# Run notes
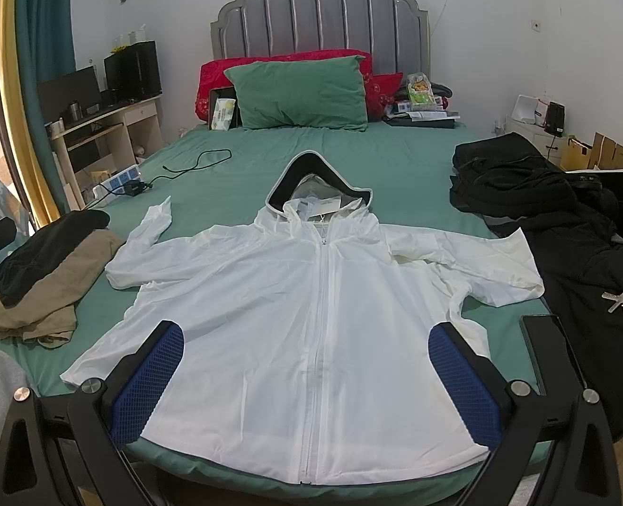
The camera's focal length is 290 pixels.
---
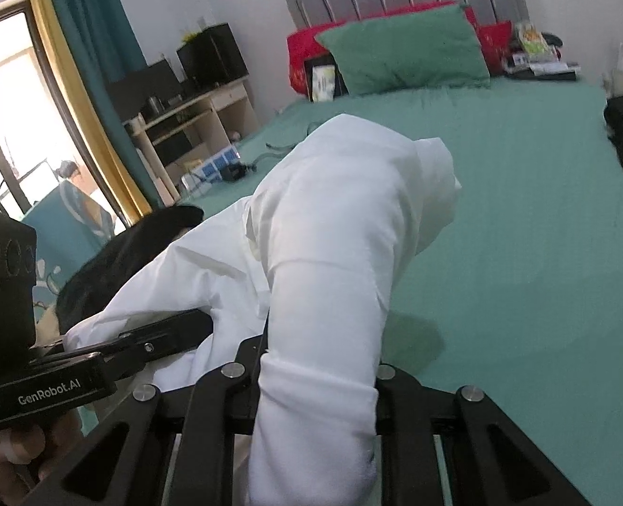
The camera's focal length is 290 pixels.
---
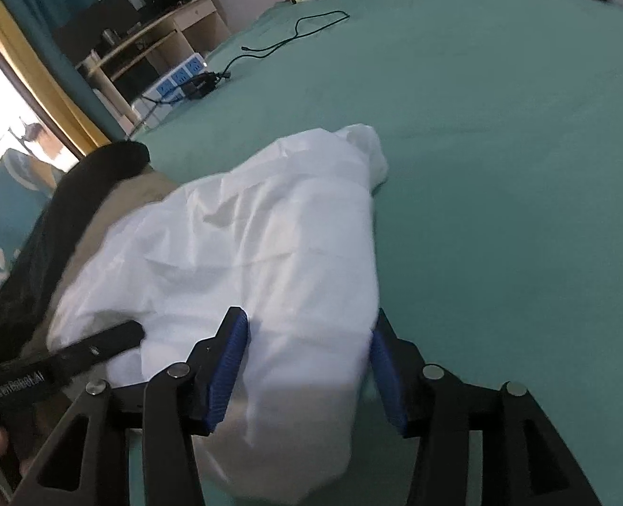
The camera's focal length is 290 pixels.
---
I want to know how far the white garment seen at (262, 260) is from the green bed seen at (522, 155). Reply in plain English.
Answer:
The green bed seen at (522, 155) lies at a distance from the white garment seen at (262, 260) of about 18.7 centimeters.
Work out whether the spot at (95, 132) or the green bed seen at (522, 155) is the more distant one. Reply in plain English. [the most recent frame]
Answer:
Given the spot at (95, 132) and the green bed seen at (522, 155), the farther one from the lens is the spot at (95, 132).
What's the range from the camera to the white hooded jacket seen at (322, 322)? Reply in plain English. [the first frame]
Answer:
Along the camera's viewing axis, the white hooded jacket seen at (322, 322) is 35.7 centimeters out.
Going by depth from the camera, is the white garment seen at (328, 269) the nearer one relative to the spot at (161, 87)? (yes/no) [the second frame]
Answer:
yes
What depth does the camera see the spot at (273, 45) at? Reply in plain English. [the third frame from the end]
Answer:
Looking through the camera, the spot at (273, 45) is about 149.3 centimeters away.
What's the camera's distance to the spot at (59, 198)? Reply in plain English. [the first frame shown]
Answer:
From the lens, the spot at (59, 198) is about 115.9 centimeters away.
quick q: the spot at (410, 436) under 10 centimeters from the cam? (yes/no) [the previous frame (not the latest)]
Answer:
yes
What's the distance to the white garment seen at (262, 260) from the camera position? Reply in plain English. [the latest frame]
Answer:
Measured from the camera, the white garment seen at (262, 260) is 13.6 centimeters away.
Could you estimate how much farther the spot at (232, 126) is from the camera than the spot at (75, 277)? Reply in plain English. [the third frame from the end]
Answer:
Measured from the camera, the spot at (232, 126) sits behind the spot at (75, 277) by 93.7 centimeters.
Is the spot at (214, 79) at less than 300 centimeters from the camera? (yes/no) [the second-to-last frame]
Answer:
yes
